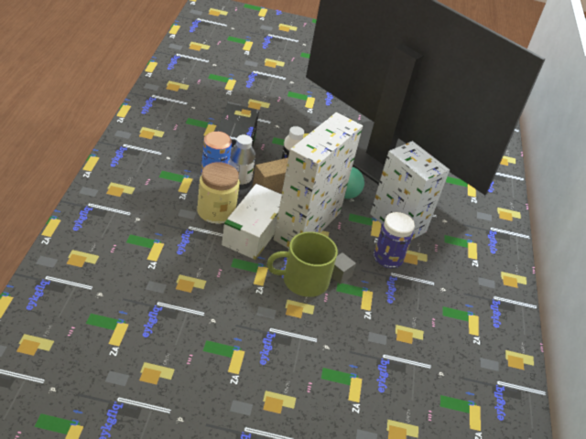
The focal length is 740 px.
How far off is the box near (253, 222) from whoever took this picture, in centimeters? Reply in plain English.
Looks like 137cm.
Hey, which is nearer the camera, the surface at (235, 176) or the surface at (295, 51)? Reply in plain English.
The closer one is the surface at (235, 176).
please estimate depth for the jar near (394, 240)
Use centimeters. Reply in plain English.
I'd say 137cm.
